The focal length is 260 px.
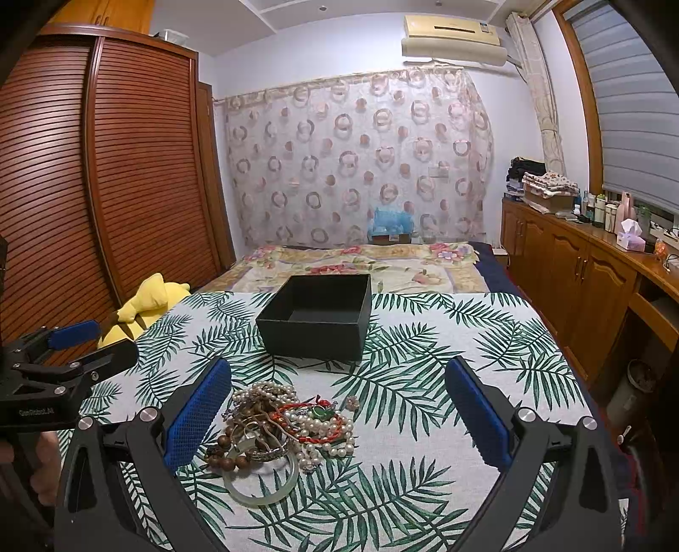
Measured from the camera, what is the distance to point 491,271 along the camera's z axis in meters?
1.10

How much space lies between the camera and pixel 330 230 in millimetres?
2232

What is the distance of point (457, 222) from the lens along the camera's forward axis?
6.434 ft

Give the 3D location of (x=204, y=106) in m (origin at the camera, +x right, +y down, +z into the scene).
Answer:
(-1.211, -1.626, 1.715)

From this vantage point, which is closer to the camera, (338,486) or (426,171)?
(338,486)

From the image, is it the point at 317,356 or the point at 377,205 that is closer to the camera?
the point at 317,356

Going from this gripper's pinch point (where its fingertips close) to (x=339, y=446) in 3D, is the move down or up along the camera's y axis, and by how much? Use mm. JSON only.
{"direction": "down", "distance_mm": 107}

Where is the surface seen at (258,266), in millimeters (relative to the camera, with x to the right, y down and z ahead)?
(-441, -113, 1402)

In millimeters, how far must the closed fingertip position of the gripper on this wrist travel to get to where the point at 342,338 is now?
162

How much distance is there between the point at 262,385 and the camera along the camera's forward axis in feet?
0.83

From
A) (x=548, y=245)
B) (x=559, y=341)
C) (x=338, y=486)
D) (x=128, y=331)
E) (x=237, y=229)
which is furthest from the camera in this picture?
(x=237, y=229)

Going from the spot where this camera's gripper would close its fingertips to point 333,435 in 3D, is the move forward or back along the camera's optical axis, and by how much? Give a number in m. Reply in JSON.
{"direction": "forward", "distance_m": 0.068}

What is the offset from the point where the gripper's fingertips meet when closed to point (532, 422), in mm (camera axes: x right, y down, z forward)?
(58, 5, -75)

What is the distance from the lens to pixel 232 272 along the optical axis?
133.5 centimetres

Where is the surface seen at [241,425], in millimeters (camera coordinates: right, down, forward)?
(-95, 136, 218)

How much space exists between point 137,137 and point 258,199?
4.879 ft

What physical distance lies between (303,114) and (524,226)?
76.59 inches

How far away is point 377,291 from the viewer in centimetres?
107.0

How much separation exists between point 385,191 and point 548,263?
136.8 cm

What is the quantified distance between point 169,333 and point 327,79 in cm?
220.0

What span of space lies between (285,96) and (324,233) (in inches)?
51.17

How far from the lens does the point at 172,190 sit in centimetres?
103.3

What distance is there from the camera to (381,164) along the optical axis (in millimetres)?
1937

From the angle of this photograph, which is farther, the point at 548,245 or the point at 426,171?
the point at 426,171

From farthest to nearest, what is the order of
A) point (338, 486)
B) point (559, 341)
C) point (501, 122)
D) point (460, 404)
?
point (501, 122), point (559, 341), point (338, 486), point (460, 404)

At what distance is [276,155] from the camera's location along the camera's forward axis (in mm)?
2013

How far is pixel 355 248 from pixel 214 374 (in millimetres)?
1464
